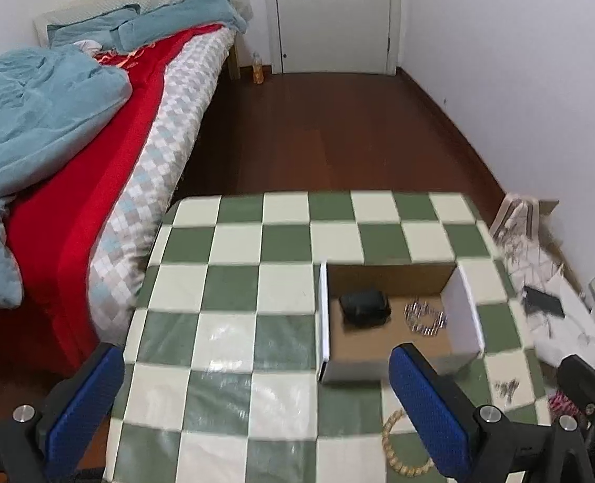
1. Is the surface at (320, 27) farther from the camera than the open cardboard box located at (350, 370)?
Yep
